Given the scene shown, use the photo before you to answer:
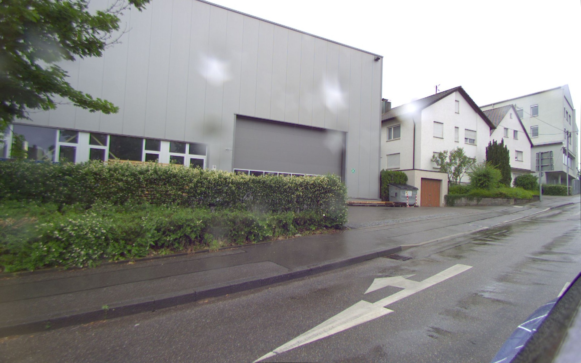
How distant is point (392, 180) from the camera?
22.5m

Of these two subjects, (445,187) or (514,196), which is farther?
(445,187)

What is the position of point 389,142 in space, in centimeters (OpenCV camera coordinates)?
(1031, -348, 3019)

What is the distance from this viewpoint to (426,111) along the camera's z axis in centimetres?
2683

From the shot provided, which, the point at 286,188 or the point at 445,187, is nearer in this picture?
the point at 286,188

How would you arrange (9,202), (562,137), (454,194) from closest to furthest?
(9,202), (454,194), (562,137)

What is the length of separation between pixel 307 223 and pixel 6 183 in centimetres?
677

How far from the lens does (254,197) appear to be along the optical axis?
8.12 m

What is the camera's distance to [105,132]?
14.9 metres

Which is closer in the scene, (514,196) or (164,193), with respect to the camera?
(164,193)

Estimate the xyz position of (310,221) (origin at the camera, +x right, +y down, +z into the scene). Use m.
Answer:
(0.66, 1.17, 8.43)

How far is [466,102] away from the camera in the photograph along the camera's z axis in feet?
97.2

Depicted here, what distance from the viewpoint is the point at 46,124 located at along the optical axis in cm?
1386

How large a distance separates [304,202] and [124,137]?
11296 millimetres

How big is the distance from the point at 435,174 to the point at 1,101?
24647 millimetres

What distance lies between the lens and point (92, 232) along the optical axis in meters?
5.13

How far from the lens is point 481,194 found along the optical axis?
22.2 metres

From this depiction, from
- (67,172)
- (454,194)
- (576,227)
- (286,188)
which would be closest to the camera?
(67,172)

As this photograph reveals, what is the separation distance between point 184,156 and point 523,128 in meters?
45.9

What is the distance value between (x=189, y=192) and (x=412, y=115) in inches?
999

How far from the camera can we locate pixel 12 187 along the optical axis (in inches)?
252

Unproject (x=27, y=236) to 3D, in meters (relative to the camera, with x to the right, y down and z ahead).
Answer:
(-4.17, 0.90, 4.83)

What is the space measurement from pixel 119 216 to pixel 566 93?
6134 cm
